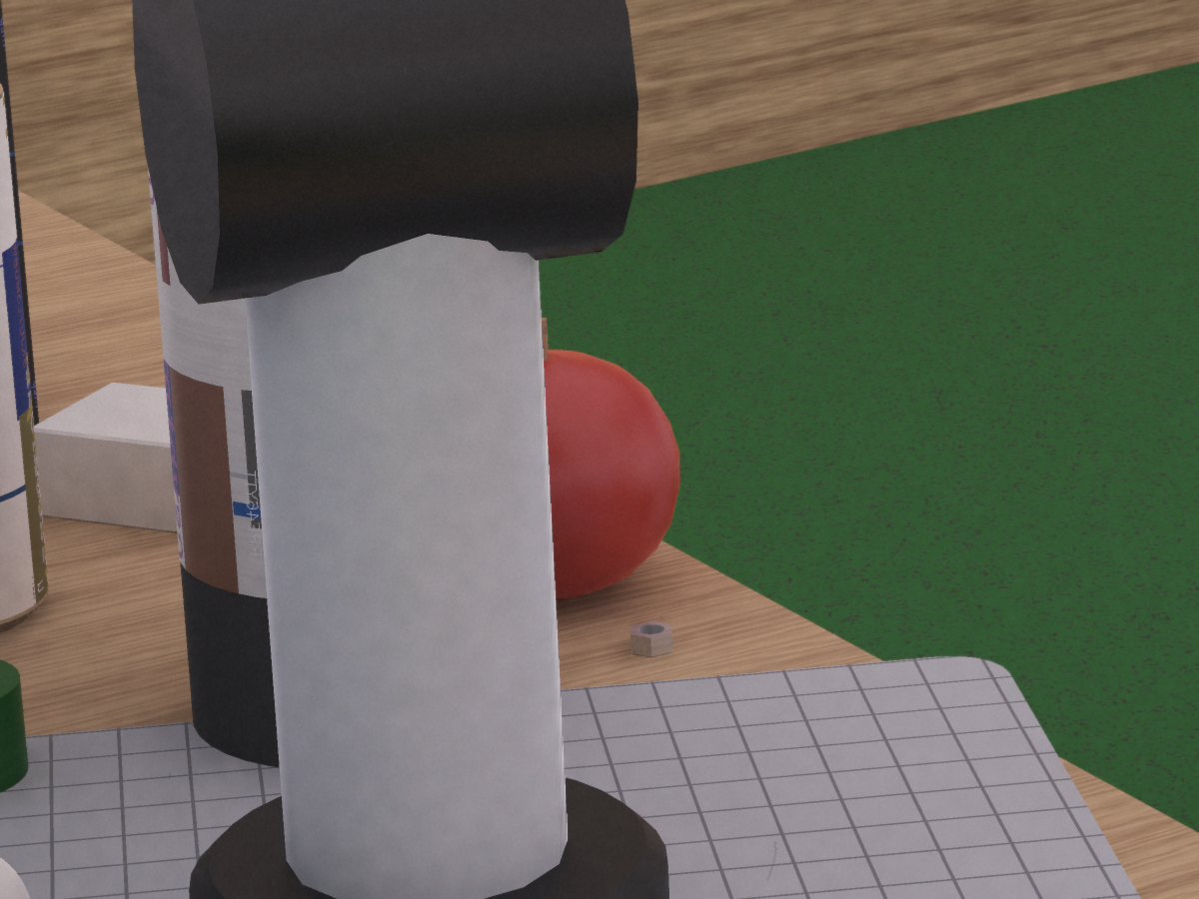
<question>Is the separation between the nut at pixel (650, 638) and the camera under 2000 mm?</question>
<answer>Yes</answer>
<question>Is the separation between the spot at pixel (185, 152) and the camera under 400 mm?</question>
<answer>No</answer>
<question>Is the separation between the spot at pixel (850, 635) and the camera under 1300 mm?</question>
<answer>No</answer>
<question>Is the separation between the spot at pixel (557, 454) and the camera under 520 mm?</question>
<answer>No</answer>
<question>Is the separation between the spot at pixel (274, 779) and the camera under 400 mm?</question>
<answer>No</answer>
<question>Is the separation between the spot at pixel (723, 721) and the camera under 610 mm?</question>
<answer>No</answer>
